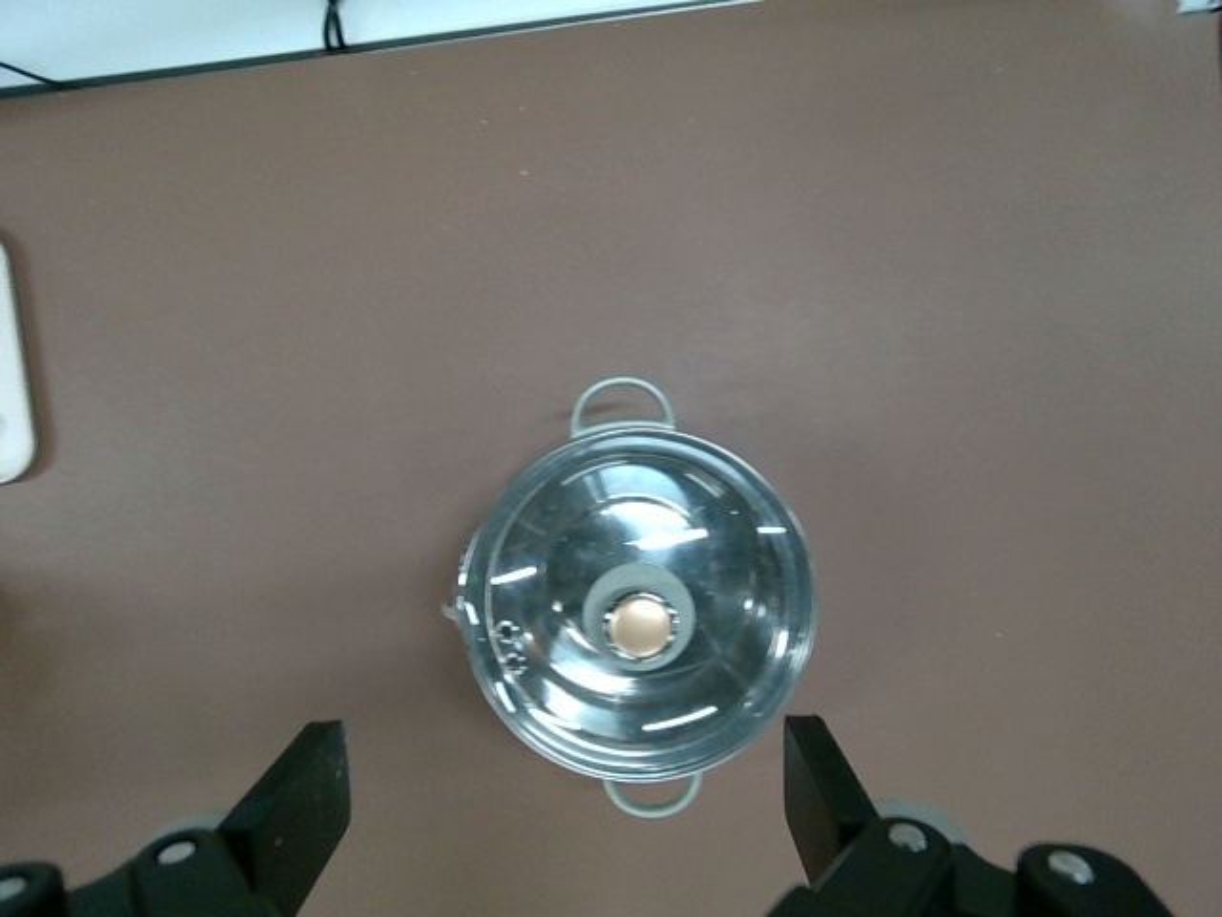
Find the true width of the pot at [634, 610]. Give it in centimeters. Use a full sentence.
The breadth of the pot at [634, 610] is about 24 cm.

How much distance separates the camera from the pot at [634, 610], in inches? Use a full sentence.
The pot at [634, 610] lies at roughly 18 in from the camera.

